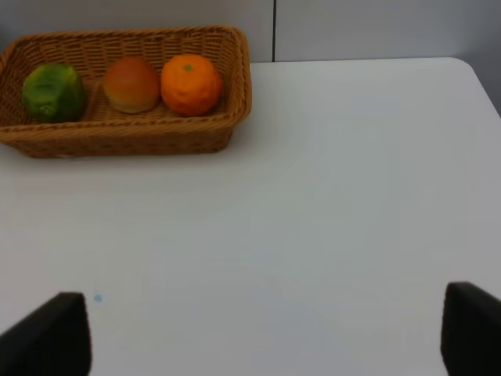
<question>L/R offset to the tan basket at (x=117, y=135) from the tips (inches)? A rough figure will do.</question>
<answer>6 inches to the left or so.</answer>
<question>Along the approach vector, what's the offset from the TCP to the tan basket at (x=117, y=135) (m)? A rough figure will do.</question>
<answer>Still 0.38 meters.</answer>
